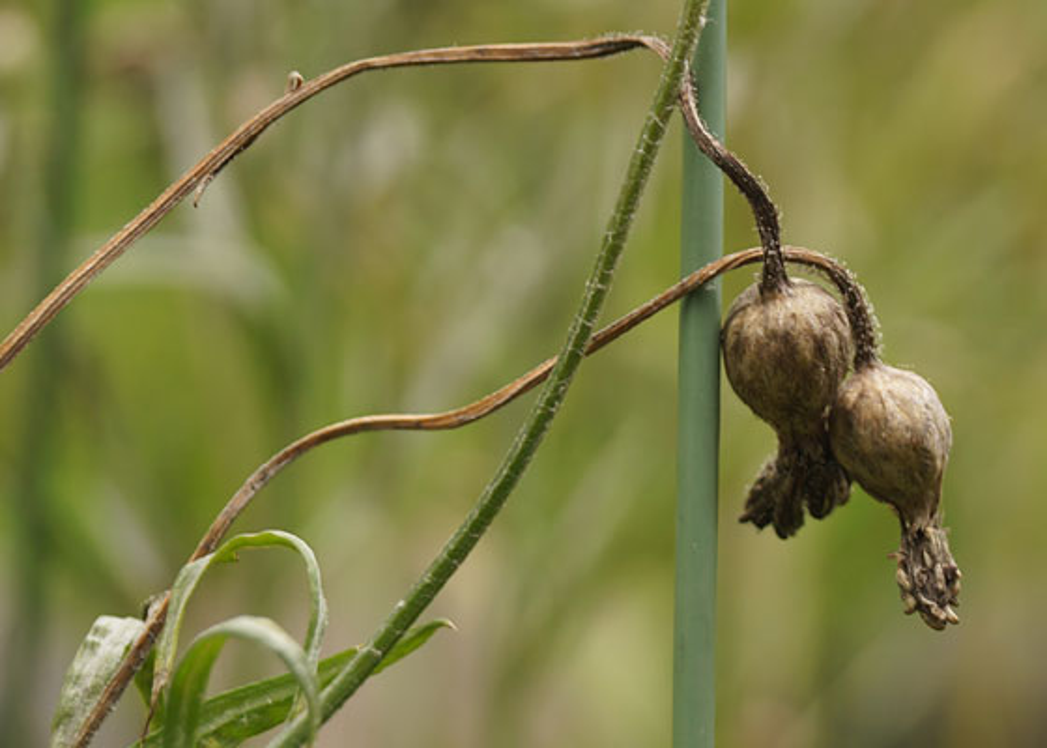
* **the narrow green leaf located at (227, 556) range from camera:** 7.6 in
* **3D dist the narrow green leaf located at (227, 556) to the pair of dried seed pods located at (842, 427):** 2.1 in
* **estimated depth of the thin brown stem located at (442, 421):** 7.9 in
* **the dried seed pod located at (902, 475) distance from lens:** 7.6 in
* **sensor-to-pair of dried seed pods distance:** 7.6 in
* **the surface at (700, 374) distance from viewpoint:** 7.6 in
